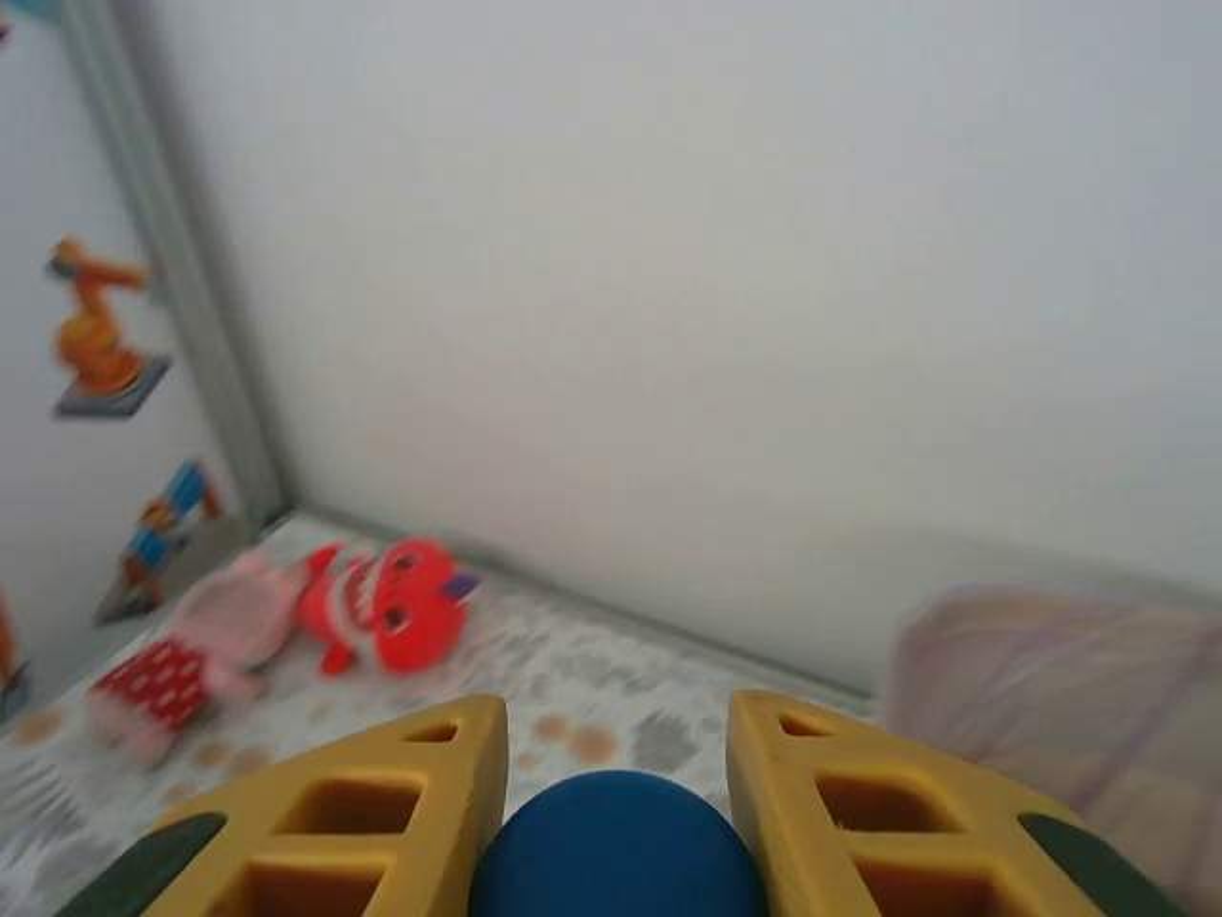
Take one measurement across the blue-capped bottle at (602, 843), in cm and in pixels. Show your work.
True size ≈ 2.4 cm
Opposite edges: (495, 843), (741, 843)
Size in the image = 741 - 495 = 246 px
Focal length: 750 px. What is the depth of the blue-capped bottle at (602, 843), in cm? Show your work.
Distance from the camera = focal length * true size / size in the image = 750 * 2.4 / 246 = 7.3 cm
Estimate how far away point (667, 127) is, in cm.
52.1
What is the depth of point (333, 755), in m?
0.07
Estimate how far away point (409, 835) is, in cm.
6.2
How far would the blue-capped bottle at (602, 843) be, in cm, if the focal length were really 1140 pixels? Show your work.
Distance from the camera = focal length * true size / size in the image = 1140 * 2.4 / 246 = 11.1 cm
